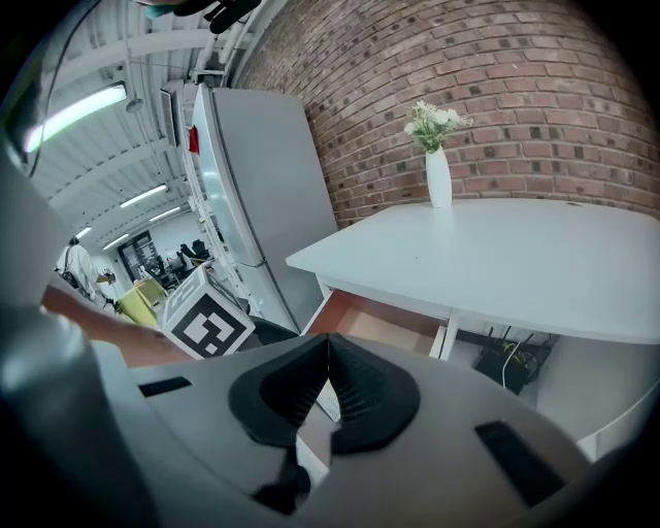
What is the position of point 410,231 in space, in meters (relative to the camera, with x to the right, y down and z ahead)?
(0.178, -0.065, 0.322)

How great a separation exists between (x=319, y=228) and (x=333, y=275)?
656 millimetres

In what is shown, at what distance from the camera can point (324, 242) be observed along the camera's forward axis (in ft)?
1.371

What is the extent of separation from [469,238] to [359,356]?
277 millimetres

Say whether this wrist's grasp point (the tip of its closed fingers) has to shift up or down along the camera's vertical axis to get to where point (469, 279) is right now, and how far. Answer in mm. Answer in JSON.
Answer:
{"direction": "up", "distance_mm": 32}

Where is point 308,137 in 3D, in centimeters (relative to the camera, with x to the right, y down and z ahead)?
(-12.1, -68.4, 73.7)

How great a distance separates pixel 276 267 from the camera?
27.36 inches

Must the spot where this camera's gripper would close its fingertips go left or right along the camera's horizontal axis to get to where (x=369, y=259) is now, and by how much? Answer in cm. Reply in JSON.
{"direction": "right", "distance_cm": 7.1}

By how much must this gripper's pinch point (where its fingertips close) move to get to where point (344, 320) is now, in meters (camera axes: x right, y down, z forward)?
(0.051, 0.131, 0.358)

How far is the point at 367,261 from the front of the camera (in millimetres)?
246

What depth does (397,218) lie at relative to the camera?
46.6 cm

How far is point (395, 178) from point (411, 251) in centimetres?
57.0

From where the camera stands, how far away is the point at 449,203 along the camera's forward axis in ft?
1.388

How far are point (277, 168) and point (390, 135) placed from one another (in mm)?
527

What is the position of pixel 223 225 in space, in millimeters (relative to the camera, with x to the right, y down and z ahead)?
(-576, -190, 736)

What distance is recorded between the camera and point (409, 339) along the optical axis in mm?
321

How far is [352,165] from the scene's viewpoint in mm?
757

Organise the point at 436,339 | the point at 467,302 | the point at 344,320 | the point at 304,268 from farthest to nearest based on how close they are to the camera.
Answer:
the point at 344,320, the point at 304,268, the point at 436,339, the point at 467,302

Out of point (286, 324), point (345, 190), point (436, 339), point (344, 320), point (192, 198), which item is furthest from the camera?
point (192, 198)

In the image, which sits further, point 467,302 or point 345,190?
point 345,190

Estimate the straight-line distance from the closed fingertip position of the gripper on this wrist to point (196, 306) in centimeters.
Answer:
11.2

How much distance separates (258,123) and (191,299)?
806mm

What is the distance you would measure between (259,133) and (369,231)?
661mm

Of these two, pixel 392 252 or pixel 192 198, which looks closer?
pixel 392 252

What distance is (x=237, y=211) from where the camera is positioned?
1.790ft

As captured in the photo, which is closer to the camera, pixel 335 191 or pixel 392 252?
pixel 392 252

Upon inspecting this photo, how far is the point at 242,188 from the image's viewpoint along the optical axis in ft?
1.798
